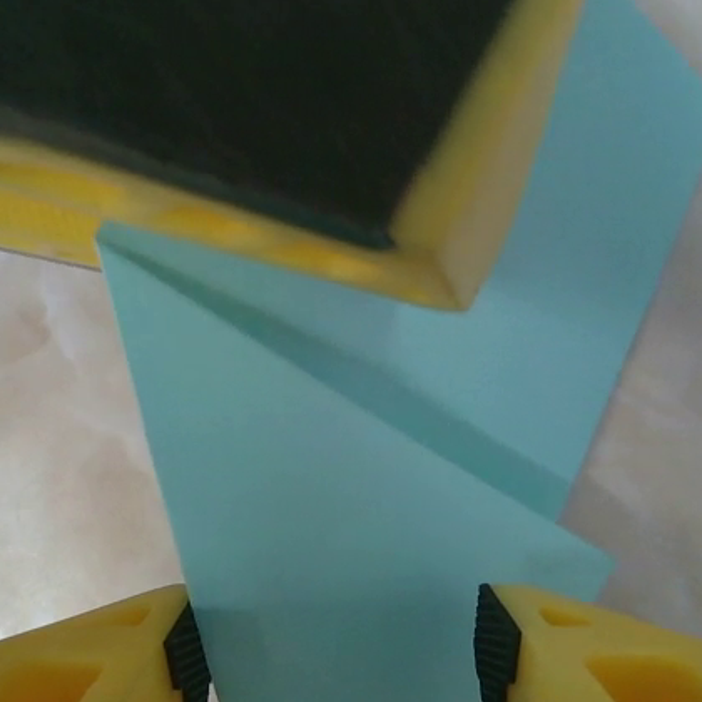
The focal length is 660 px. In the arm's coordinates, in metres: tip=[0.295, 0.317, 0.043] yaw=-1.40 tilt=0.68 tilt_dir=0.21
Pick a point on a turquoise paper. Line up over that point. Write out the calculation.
Turquoise paper: at (368, 453)
Spot straight below the gripper: (347, 604)
Offset right in the picture ≈ 0.003 m
Offset up in the picture ≈ 0.025 m
Picture right, in the arm's axes = (cos(yaw), sin(yaw)) = (cos(-1.40), sin(-1.40)) = (0.170, -0.985)
Picture up, in the arm's axes = (-sin(yaw), cos(yaw)) = (0.985, 0.170)
Move = offset right * picture right + offset up * picture up = 0.003 * (0.170, -0.985) + 0.025 * (0.985, 0.170) = (0.025, 0.001) m
Goal = tip + move = (0.295, 0.317) + (0.025, 0.001) = (0.320, 0.318) m
Length of the move = sqrt(0.025^2 + 0.001^2) = 0.025 m
Already lined up (within 0.02 m)? 0.025 >= 0.02, so no
